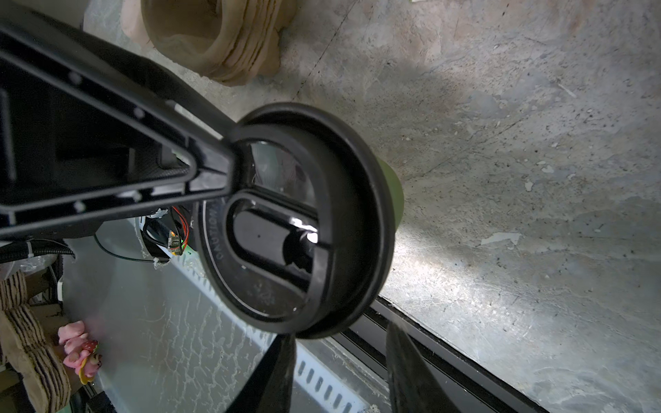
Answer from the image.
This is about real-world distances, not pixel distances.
| point [503, 165] distance from point [426, 276] | 0.090 m |
| more distant of point [503, 165] / point [411, 300] | point [411, 300] |
| deeper of point [212, 188] and point [415, 243] | point [415, 243] |
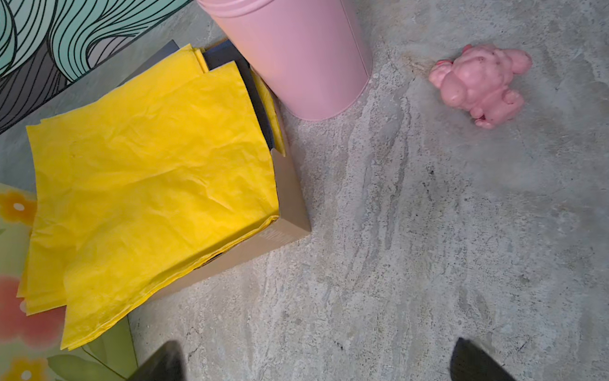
| point [425, 334] distance from point [36, 364] | 0.295 m |
| deeper of point [391, 154] and point [552, 319] | point [391, 154] |
